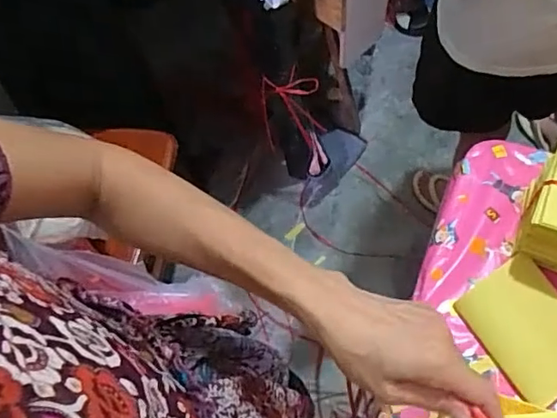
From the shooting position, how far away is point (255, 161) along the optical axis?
5.704 feet

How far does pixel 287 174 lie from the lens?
165.3cm

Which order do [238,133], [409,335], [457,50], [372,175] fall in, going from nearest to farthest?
[409,335] → [457,50] → [372,175] → [238,133]

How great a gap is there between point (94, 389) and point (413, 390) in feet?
0.654

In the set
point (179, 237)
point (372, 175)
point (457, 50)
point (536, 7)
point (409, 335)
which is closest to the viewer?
point (409, 335)

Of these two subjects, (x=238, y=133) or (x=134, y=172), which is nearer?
(x=134, y=172)

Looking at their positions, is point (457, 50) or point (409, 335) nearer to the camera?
point (409, 335)

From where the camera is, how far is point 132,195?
0.414m

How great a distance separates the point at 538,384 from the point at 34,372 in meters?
0.575

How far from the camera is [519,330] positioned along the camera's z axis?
0.635m

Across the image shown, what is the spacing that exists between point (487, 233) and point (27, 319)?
0.590 meters

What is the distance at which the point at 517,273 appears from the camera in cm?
64.2

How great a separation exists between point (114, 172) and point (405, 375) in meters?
0.254

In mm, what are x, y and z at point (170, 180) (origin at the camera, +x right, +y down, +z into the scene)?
(-81, -22, 428)

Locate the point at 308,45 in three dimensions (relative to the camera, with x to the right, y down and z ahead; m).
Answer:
(0.100, -0.533, 1.733)

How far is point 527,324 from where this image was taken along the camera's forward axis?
0.634 metres

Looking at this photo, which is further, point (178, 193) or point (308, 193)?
point (308, 193)

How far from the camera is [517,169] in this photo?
2.409ft

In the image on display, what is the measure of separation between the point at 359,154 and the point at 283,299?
1.289 m

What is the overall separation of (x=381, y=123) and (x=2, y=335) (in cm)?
152.7

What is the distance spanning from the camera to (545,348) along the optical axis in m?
0.622

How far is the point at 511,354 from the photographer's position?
0.635 metres

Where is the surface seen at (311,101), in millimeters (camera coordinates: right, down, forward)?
(101, -324, 1606)
